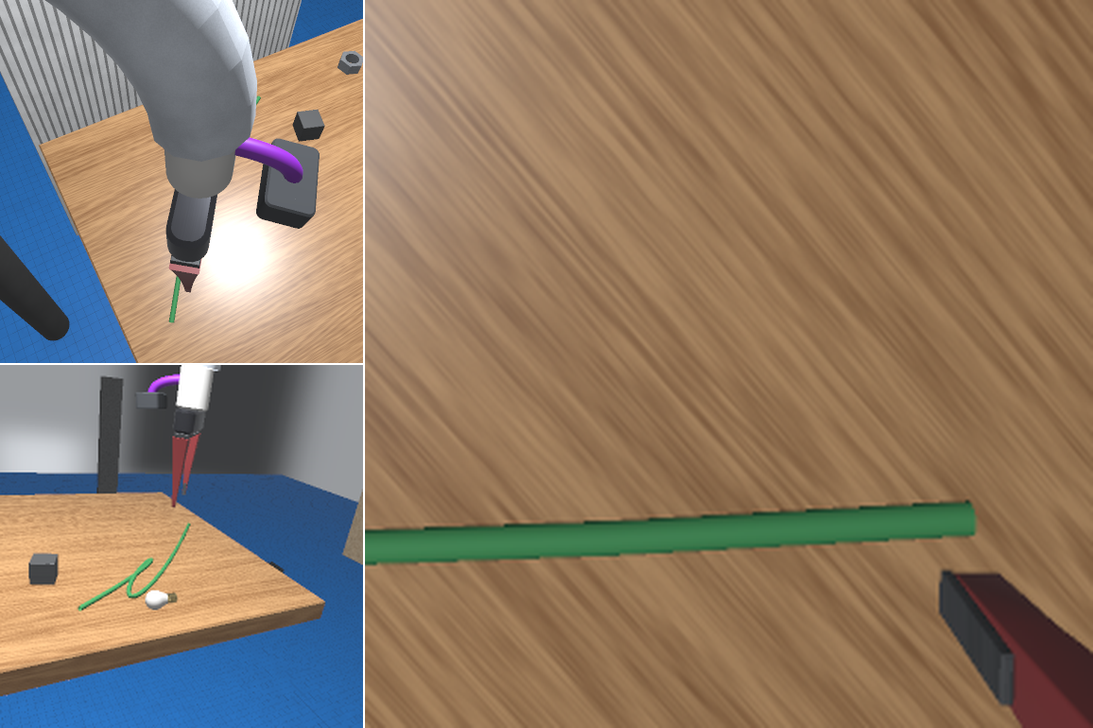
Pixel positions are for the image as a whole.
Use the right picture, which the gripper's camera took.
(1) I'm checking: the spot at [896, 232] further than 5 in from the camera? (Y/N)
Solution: Y.
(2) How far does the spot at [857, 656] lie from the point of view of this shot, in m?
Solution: 0.222
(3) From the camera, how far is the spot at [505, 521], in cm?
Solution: 21.0
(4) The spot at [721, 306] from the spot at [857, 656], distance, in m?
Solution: 0.068
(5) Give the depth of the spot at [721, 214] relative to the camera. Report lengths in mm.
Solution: 202
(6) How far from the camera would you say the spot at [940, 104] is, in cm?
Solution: 20.2
